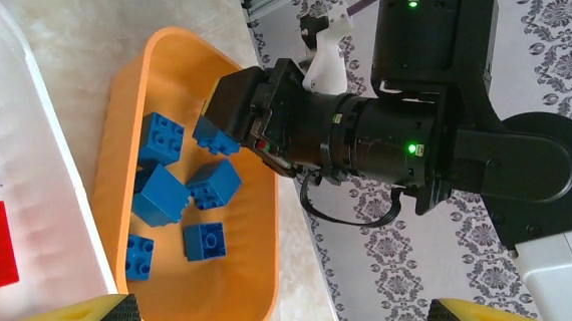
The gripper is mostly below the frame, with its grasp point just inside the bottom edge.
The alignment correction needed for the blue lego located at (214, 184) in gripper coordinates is 6.3 cm left and 9.6 cm down.
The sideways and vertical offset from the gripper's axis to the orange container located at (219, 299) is 5.9 cm left and 19.5 cm down.
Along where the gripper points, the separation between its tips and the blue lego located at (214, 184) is 25.0 cm.
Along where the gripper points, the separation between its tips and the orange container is 20.8 cm.
